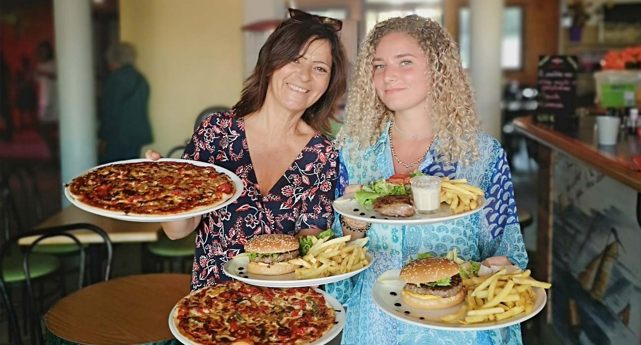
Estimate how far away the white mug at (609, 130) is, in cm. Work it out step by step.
Endpoints: (607, 115), (607, 146)
True size ≈ 17.5 cm
Apparent size = 146 − 115 = 31 px
Focal length ≈ 630 px
Depth = focal length × true size ÷ apparent size = 630 × 17.5 ÷ 31 = 355.6 cm
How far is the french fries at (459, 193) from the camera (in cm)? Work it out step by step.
Endpoints: (440, 194), (484, 194)
True size ≈ 12.8 cm
Apparent size = 484 − 440 = 44 px
Depth = focal length × true size ÷ apparent size = 630 × 12.8 ÷ 44 = 183.3 cm
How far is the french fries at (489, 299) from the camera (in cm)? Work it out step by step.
Endpoints: (441, 317), (549, 287)
True size ≈ 30.0 cm
Apparent size = √((549 − 441)² + (317 − 287)²) = 112 px
Depth = focal length × true size ÷ apparent size = 630 × 30.0 ÷ 112 = 168.8 cm
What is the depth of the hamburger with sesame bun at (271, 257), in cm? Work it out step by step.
Endpoints: (245, 251), (299, 251)
True size ≈ 16.5 cm
Apparent size = 299 − 245 = 54 px
Depth = focal length × true size ÷ apparent size = 630 × 16.5 ÷ 54 = 192.5 cm
